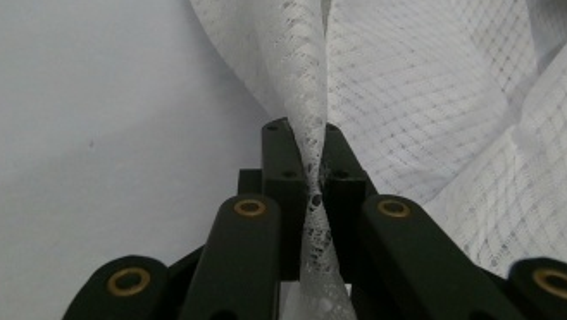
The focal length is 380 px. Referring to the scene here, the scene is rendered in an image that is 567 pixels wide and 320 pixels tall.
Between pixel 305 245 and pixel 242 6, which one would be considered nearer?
pixel 305 245

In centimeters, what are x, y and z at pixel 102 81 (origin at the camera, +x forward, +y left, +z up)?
(13.1, 6.6, 2.9)

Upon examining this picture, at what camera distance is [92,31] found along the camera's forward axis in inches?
5.33

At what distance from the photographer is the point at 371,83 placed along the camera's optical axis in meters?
0.171

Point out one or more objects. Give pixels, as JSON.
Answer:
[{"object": "mesh", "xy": [309, 110]}]

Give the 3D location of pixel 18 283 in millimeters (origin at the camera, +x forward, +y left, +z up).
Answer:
(105, 77, -36)

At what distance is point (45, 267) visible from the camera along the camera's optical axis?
10.9 cm

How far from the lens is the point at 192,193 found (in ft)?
0.433

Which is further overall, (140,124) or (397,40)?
(397,40)

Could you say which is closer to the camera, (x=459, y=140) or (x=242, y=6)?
(x=242, y=6)

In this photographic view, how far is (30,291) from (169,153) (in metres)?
0.059

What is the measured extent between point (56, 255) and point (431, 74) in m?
0.176

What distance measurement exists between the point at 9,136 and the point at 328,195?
10.5cm

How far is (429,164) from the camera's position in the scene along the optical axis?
17.0cm

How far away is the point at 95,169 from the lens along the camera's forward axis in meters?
0.122

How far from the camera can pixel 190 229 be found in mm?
128

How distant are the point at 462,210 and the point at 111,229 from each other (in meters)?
0.144

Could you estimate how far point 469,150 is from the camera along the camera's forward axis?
0.183 m
